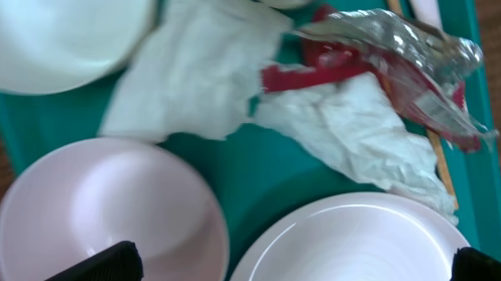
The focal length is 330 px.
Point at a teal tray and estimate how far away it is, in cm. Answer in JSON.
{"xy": [266, 177], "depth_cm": 22.4}
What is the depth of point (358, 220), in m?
0.228
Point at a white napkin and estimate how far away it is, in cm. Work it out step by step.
Position in the image: (190, 83)
Edge pixels: (139, 50), (248, 99)
Size in pixels = √((248 − 139)² + (99 − 50)²) = 120 px
Physical size ≈ 6.4 cm
Depth = focal length × physical size ÷ size in pixels = 330 × 6.4 ÷ 120 = 17.6 cm
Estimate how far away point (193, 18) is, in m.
0.179
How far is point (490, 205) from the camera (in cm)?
23.3
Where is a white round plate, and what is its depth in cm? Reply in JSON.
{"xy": [347, 264], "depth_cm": 23.6}
